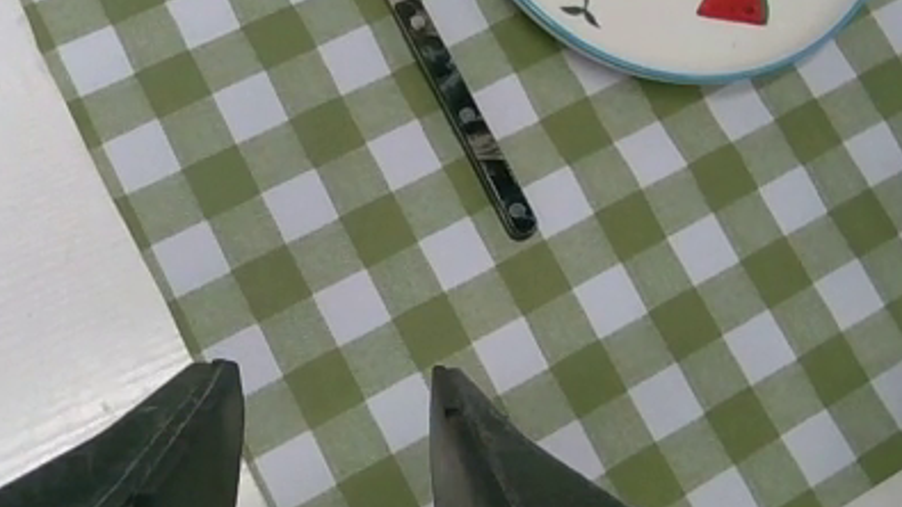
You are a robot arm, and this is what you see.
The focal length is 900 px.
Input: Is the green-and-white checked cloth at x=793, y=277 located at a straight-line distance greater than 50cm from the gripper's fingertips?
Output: no
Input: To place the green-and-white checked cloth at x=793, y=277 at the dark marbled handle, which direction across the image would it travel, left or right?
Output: left
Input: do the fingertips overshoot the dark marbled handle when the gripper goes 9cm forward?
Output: no
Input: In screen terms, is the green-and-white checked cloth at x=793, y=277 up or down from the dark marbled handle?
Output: down
